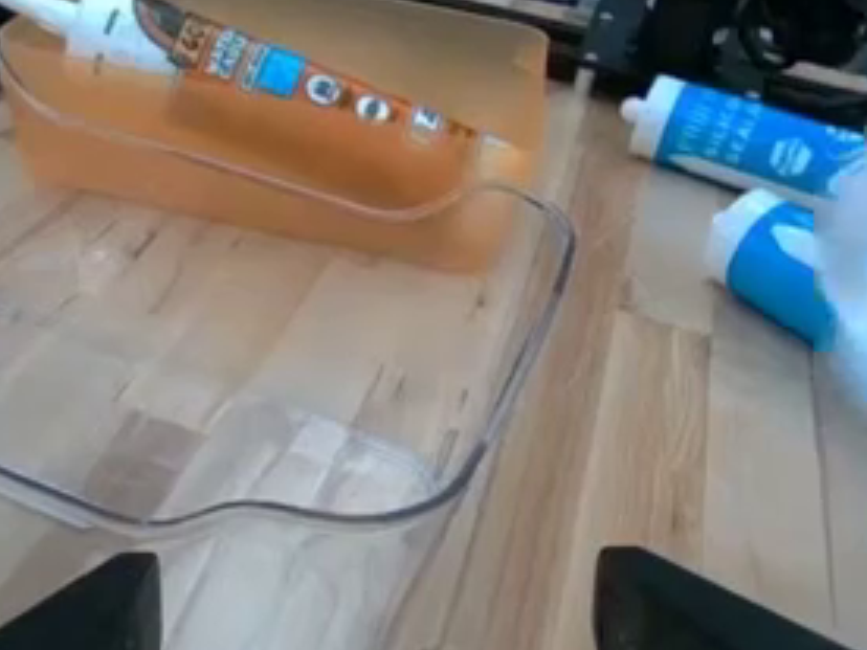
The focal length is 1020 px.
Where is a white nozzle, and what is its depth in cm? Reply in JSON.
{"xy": [51, 10], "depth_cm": 47.8}
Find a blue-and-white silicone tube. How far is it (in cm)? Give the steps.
Position in the image: (708, 133)
Opposite edges: (727, 183), (752, 102)
Apparent span = √((752 - 727)² + (183 - 102)²) = 85 px
Physical span ≈ 4.8 cm
Depth = focal length · physical span / apparent span = 1020 · 4.8 / 85 = 57.6 cm
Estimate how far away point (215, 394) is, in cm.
39.7
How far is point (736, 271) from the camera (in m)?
0.492
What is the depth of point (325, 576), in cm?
33.1
